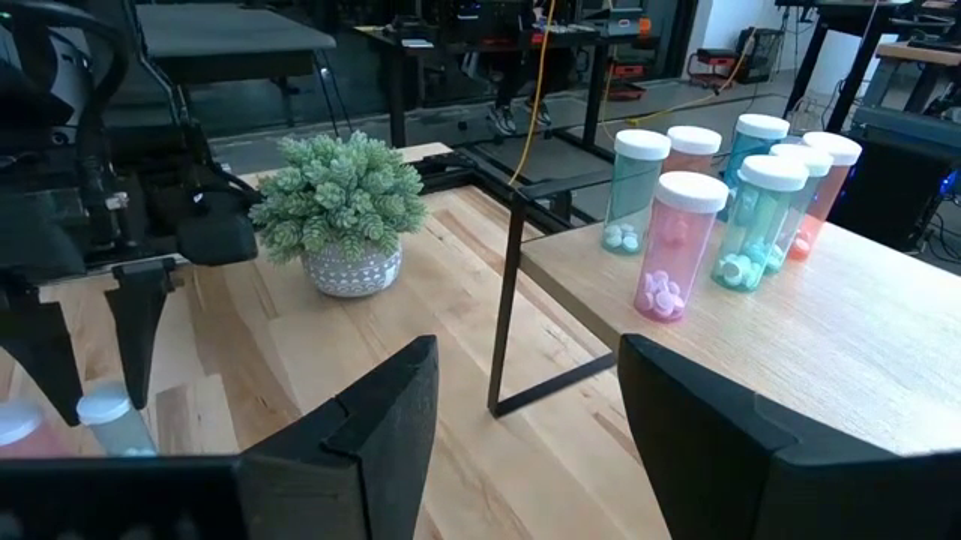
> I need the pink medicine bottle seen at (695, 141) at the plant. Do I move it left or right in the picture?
left
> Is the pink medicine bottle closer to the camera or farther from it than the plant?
closer
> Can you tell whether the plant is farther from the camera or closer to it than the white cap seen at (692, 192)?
farther
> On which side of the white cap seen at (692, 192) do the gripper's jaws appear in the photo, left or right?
left
